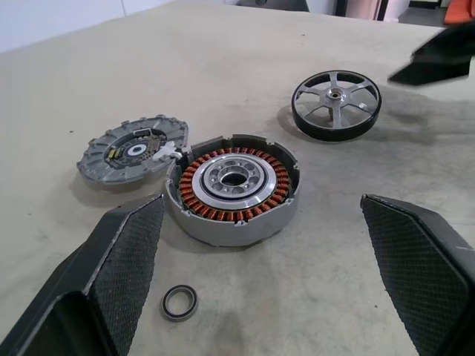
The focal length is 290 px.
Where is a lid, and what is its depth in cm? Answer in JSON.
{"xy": [134, 150], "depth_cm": 24.2}
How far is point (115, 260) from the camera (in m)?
0.07
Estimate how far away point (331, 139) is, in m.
0.26
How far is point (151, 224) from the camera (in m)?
0.09
